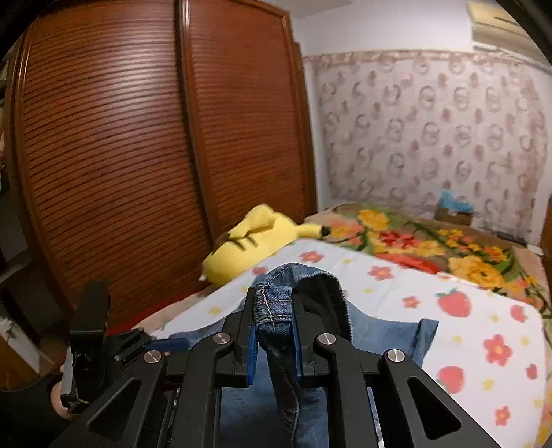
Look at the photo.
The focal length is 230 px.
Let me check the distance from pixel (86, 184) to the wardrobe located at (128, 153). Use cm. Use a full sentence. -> The Euclidean distance from pixel (86, 184) to the wardrobe located at (128, 153) measures 18.8 cm.
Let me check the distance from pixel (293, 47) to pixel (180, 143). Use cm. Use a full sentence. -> The Euclidean distance from pixel (293, 47) to pixel (180, 143) measures 94.9 cm.
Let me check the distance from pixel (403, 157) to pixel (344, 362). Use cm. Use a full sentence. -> The Euclidean distance from pixel (403, 157) to pixel (344, 362) measures 215.6 cm.
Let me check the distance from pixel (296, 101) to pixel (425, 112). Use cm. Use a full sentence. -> The Euclidean distance from pixel (296, 101) to pixel (425, 112) measures 119.4 cm.
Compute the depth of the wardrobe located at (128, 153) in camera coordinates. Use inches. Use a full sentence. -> The wardrobe located at (128, 153) lies at roughly 27.0 in from the camera.
